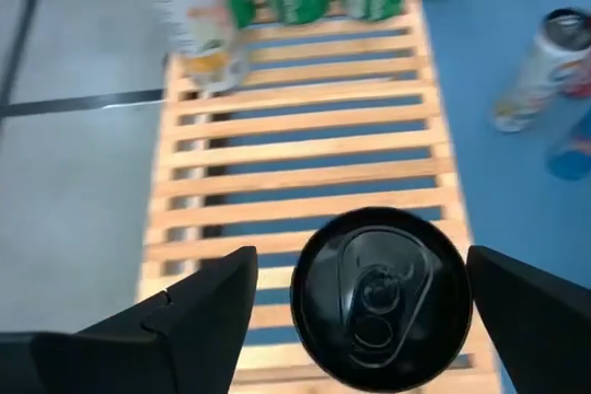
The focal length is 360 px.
Query: If the white can seen at (208, 44) rolls and bumps the black lid seen at (381, 294), does the black lid seen at (381, 294) get pushed left or right as the camera sees it?
1. right
2. left
Result: 1
Query: Would it be false to say the white can seen at (208, 44) is to the right of the black lid seen at (381, 294) from the camera's view?
1. no
2. yes
Result: 2
Query: Scanning the photo from top to bottom, do you reach the white can seen at (208, 44) after the black lid seen at (381, 294)?
1. no
2. yes
Result: 1
